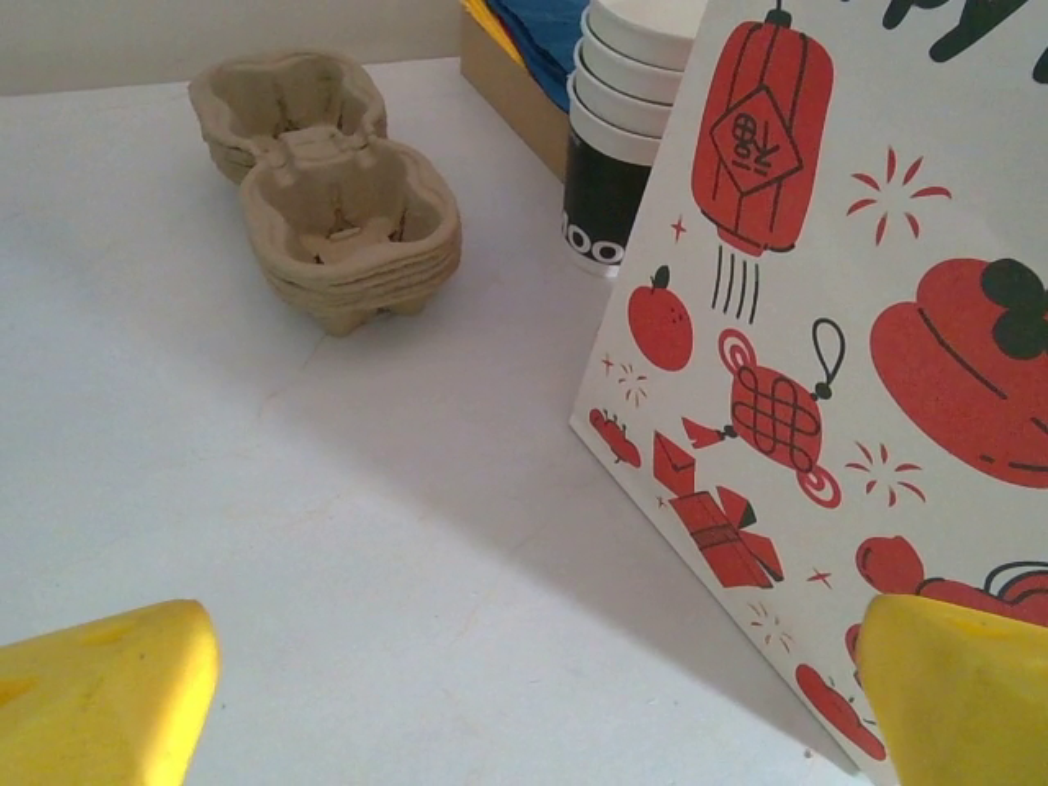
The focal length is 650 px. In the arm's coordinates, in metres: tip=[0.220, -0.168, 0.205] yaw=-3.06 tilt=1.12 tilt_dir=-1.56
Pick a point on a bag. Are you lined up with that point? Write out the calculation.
Bag: pixel (813, 393)
Where the gripper would land if lowered straight down: below the image
Offset right in the image ≈ 0.092 m
Offset up in the image ≈ 0.089 m
Image right, in the arm's axes = (cos(yaw), sin(yaw)) = (cos(-3.06), sin(-3.06)) = (-0.997, -0.082)
Image up, in the arm's axes = (-sin(yaw), cos(yaw)) = (0.082, -0.997)
Move = offset right × image right + offset up × image up = 0.092 × (-0.997, -0.082) + 0.089 × (0.082, -0.997) = (-0.084, -0.096) m
Target = tip + move = (0.220, -0.168) + (-0.084, -0.096) = (0.136, -0.264) m
Distance to move = √((-0.084)² + (-0.096)²) = 0.128 m
Lined up (within 0.02 m)? 0.128 ≥ 0.02, so no
